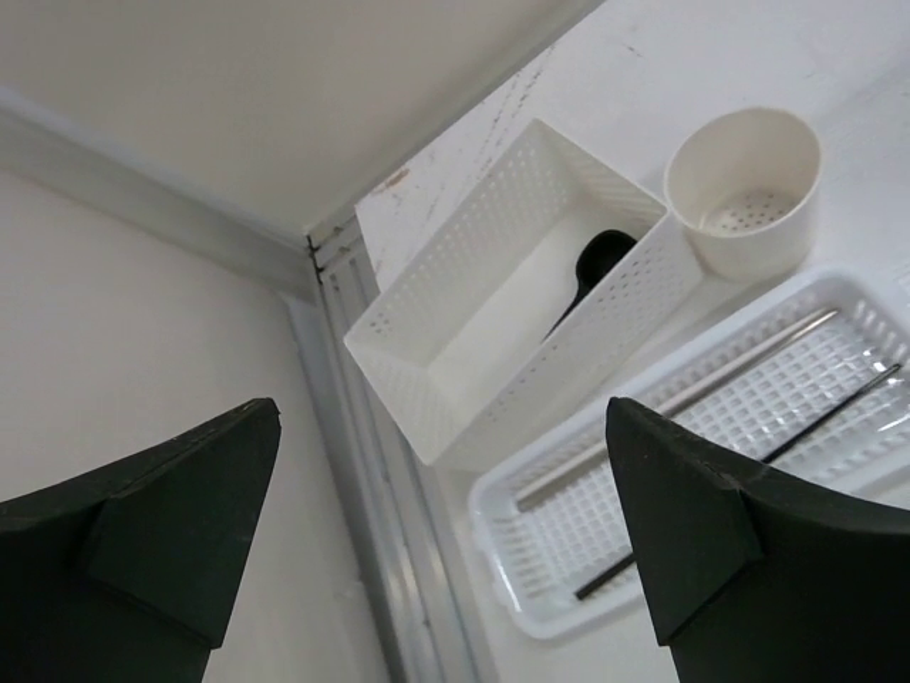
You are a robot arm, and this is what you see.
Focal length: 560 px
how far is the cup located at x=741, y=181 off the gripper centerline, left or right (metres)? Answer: right by 0.188 m
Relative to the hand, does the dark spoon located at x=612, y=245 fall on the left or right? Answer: right
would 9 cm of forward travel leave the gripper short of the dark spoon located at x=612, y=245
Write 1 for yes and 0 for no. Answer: 1
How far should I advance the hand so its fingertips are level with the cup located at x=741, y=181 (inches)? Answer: 8.8 in
